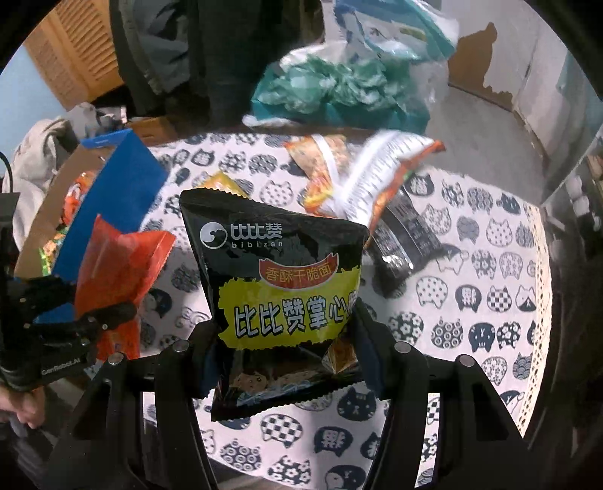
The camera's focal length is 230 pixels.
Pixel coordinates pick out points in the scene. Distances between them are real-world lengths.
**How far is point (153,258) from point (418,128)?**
0.471 meters

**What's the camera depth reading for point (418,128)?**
0.362 meters

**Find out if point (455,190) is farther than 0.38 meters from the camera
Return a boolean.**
false

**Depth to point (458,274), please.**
0.219 meters

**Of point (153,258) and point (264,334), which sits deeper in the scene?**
point (153,258)

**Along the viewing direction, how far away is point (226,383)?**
0.081 meters

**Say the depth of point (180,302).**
0.244 meters

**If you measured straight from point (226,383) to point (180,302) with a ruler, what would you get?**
0.193 meters

